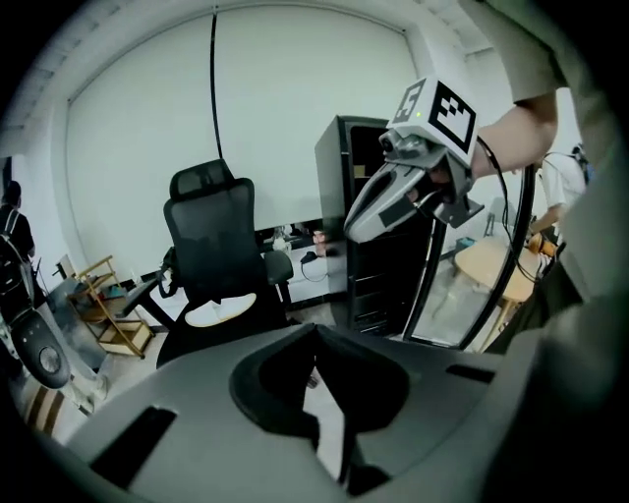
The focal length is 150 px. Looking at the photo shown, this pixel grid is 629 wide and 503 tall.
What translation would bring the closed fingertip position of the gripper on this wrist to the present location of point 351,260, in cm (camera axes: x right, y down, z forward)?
(12.6, -1.9, 42.4)

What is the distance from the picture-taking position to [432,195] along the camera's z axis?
0.12 m

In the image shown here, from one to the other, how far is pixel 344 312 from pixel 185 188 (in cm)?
107.1

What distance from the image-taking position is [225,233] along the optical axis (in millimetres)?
705

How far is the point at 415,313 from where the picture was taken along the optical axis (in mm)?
675

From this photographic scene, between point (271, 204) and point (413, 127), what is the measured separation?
963 mm

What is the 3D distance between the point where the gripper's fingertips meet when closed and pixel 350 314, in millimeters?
620

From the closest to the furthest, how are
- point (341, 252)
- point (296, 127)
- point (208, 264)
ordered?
1. point (341, 252)
2. point (208, 264)
3. point (296, 127)

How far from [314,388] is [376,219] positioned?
885 millimetres

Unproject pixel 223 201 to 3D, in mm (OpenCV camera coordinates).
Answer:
(-489, -266, 700)

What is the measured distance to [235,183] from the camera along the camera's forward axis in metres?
0.72

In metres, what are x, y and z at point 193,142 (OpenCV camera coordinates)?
(-0.773, -0.690, 0.654)

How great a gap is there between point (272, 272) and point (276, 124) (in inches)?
37.04

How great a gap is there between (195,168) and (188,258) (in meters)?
0.49

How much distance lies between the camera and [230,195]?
0.71m

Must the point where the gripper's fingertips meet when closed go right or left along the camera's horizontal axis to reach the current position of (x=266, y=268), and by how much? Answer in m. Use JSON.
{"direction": "left", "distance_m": 0.164}

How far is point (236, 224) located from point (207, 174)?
12.64 inches

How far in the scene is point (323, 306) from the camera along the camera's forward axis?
1148 mm

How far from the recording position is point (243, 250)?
72.8 centimetres

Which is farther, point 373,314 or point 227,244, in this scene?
point 373,314

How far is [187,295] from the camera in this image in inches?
26.35

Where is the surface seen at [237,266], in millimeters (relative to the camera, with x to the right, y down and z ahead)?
(-407, 81, 724)

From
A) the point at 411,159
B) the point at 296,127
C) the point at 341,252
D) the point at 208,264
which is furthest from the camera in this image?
the point at 296,127

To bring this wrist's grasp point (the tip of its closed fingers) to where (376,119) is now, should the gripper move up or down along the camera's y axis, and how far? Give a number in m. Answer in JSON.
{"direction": "up", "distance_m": 0.438}

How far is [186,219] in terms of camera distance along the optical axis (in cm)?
64.2

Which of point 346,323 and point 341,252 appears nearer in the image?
point 341,252

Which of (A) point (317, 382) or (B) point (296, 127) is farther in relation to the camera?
(B) point (296, 127)
